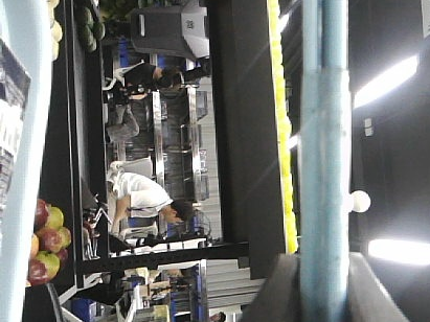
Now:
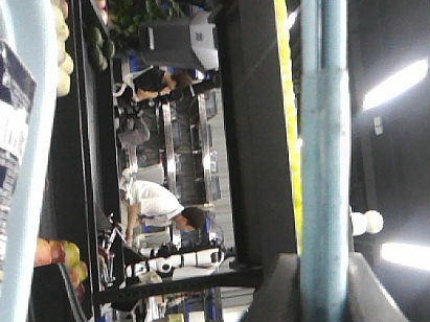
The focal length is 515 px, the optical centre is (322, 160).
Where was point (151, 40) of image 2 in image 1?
[142, 27]
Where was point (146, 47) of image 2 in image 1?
[137, 34]
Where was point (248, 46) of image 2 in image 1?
[238, 17]
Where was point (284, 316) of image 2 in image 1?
on the gripper
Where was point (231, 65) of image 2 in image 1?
[221, 46]
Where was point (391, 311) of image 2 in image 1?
on the gripper
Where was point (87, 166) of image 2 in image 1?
[74, 137]
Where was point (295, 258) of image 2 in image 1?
on the gripper
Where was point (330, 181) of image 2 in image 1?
moved
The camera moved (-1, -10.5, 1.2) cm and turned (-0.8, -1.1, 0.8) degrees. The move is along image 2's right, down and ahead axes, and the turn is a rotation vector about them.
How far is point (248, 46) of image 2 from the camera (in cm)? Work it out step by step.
Same point in image 1: (238, 17)
Lens distortion: small
Without the rotation = (238, 17) rotated by (0.8, 1.1, -0.8) degrees = (246, 11)
Disparity in y = 11 - 46 = -35 px
Pixels from centre = 11 - 160 = -149 px
Depth = (focal length × move down - pixels from centre × move ahead) / disparity = (515 × (-10.5) - (-149) × 1.2) / (-35) = (-5407.5 - (-178.8)) / (-35) = -5228.7 / (-35) = 149.4 cm
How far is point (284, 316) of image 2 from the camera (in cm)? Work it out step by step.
Same point in image 1: it moves with the camera, so can't triangulate
Estimated depth ≈ 8.6 cm
